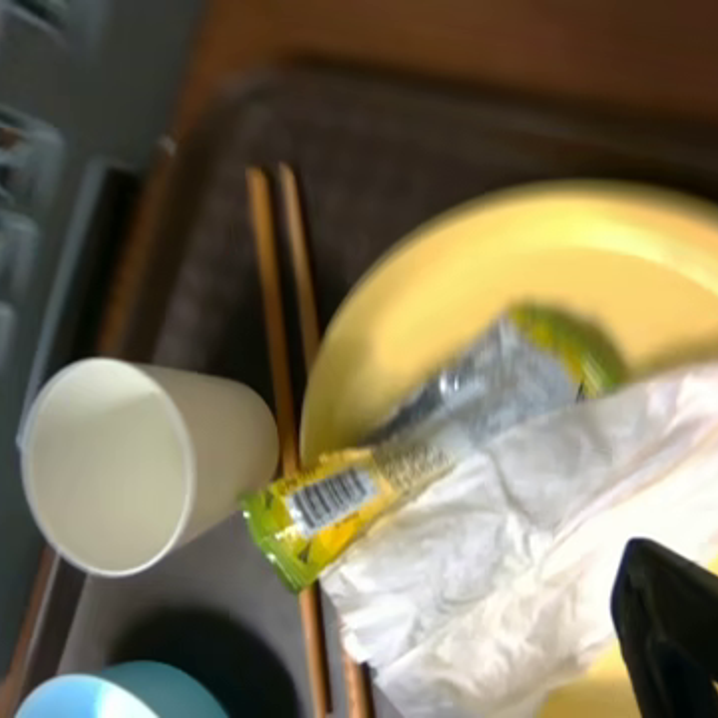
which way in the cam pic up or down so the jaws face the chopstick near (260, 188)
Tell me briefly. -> It has to go up to point at the chopstick near (260, 188).
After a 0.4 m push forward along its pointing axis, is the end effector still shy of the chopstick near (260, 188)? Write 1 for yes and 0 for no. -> 0
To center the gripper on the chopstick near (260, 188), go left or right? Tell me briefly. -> That's left.
